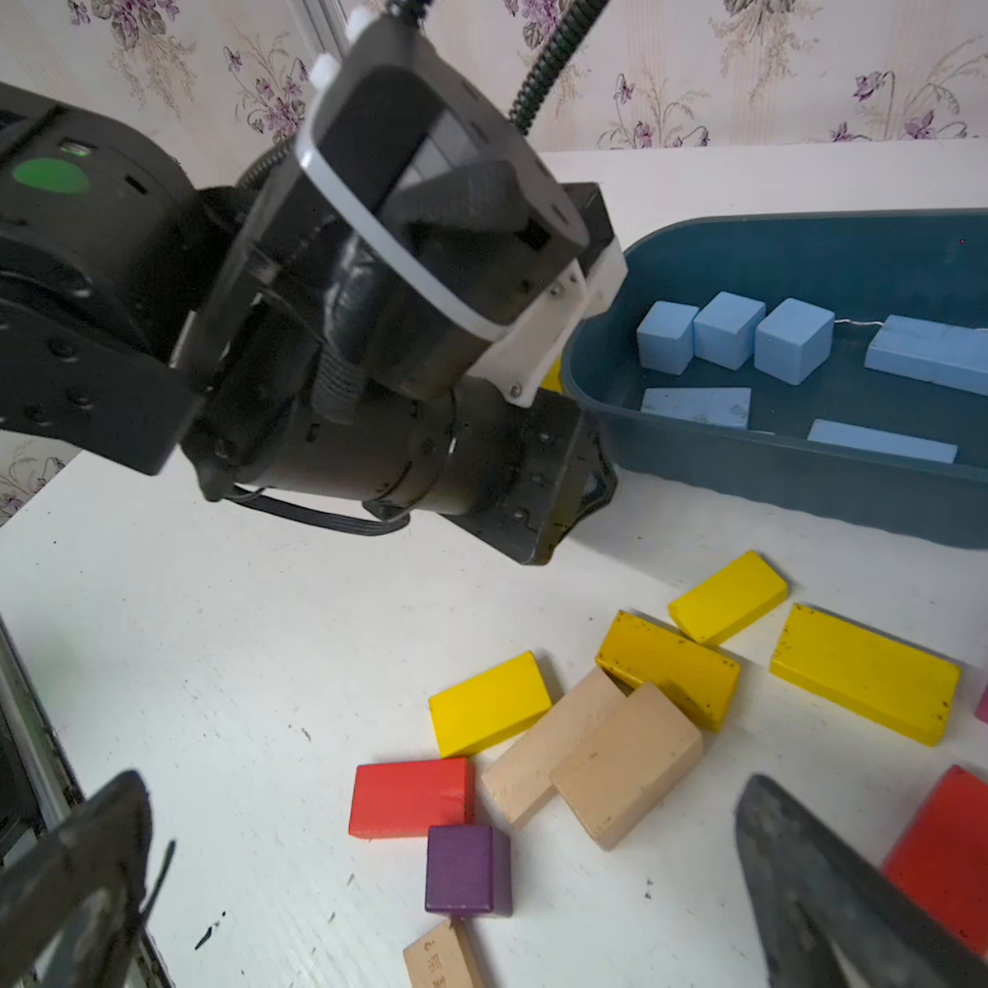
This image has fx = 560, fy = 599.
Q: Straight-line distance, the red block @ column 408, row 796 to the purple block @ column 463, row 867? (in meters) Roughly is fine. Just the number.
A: 0.04
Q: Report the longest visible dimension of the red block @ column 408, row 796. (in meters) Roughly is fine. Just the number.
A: 0.06
